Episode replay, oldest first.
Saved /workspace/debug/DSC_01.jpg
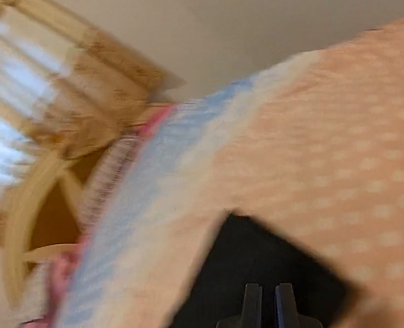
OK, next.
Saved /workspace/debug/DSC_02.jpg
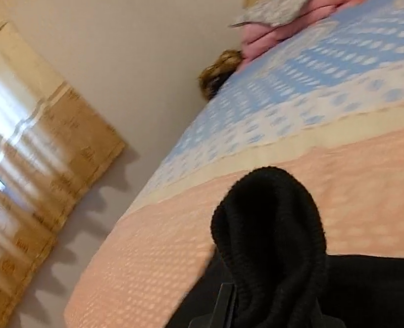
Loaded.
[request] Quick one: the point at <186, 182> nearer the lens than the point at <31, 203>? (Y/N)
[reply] Y
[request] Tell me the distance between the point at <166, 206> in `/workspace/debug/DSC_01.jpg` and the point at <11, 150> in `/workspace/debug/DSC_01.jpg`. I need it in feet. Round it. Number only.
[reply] 6
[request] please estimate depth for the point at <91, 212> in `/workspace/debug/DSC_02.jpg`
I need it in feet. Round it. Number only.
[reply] 6
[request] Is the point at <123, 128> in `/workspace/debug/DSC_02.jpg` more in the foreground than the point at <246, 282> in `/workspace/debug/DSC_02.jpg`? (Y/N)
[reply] N
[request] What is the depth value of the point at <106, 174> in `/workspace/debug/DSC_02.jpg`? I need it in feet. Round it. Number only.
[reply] 6
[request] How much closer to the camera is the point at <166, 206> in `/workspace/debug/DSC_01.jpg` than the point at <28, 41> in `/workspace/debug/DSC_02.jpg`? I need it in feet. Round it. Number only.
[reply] 4
